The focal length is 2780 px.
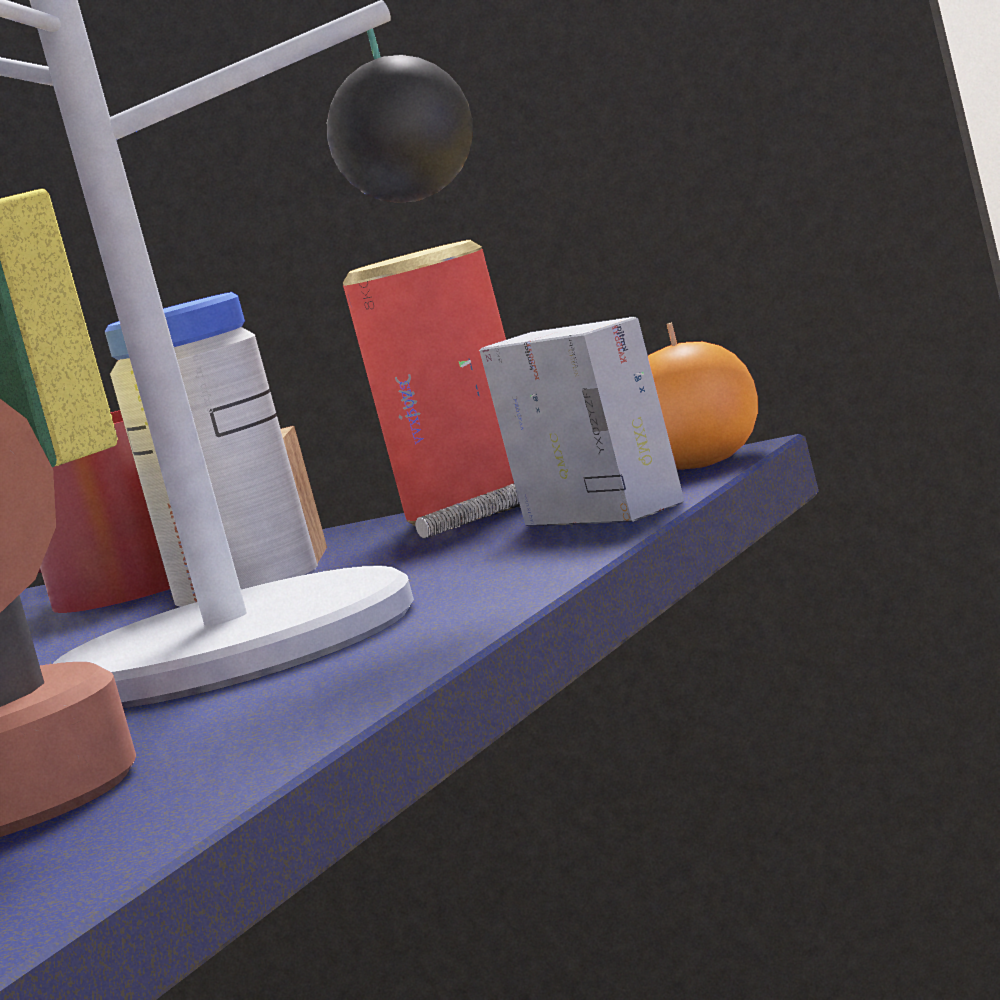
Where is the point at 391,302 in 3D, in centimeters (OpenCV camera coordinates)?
(-4.9, -8.9, 125.1)

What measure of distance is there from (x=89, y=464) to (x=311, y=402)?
48.3cm

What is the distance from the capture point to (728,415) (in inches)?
47.92

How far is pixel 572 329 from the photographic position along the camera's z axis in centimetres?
116.1

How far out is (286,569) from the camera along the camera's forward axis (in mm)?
1183

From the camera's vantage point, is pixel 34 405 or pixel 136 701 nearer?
pixel 136 701

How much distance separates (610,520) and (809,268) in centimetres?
51.0

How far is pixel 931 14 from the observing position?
61.35 inches

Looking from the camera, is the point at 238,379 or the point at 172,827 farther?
the point at 238,379

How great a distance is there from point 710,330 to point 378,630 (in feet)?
2.166

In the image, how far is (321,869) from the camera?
0.818 meters

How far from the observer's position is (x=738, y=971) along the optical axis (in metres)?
1.739

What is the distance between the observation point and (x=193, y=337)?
116.6 centimetres

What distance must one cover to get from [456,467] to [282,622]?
0.252 meters

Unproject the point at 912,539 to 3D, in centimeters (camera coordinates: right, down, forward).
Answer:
(24.2, 2.3, 163.1)

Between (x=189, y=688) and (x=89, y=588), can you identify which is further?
(x=89, y=588)

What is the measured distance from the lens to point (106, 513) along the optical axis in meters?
1.295
